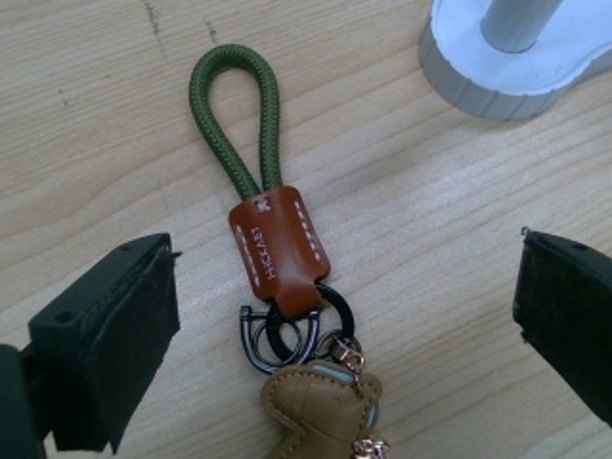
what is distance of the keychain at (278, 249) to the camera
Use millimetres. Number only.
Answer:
129
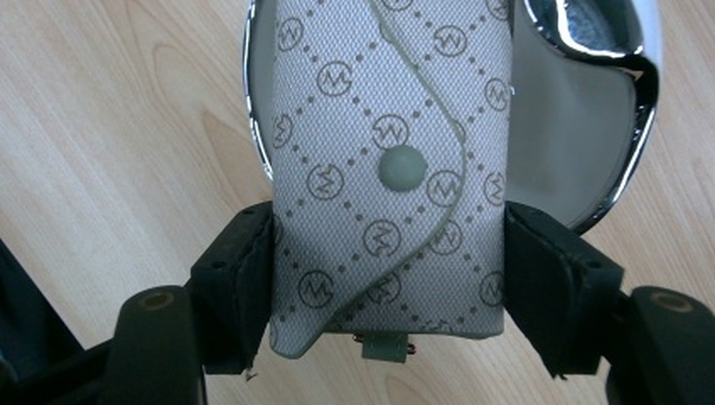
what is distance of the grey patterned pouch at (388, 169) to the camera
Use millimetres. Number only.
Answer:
82
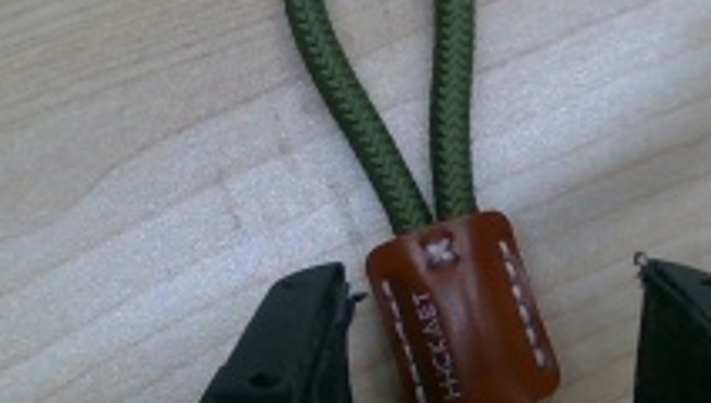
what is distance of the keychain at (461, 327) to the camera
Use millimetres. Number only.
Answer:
115
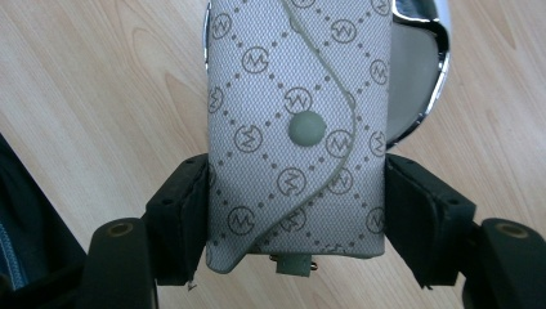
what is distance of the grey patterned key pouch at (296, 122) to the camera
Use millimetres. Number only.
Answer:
82
